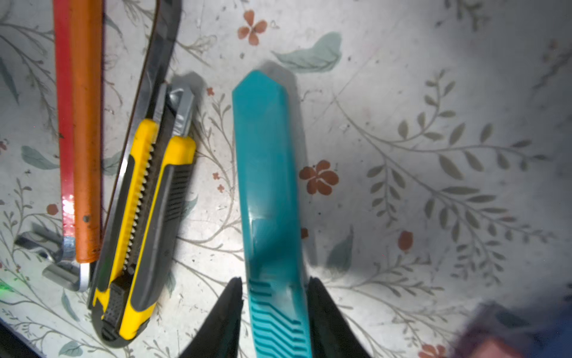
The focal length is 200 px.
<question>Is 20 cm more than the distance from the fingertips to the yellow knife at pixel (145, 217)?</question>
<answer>Yes.</answer>
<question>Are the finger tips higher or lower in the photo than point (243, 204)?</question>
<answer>Lower.</answer>
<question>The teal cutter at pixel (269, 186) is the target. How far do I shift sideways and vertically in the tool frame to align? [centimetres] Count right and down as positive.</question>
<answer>-0.2, -4.4</answer>
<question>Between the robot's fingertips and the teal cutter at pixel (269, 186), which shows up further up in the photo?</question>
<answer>The teal cutter at pixel (269, 186).</answer>
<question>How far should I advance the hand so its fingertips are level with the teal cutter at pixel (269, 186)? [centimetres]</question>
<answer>1.4</answer>
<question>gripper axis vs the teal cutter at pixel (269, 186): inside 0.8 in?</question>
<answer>No.</answer>
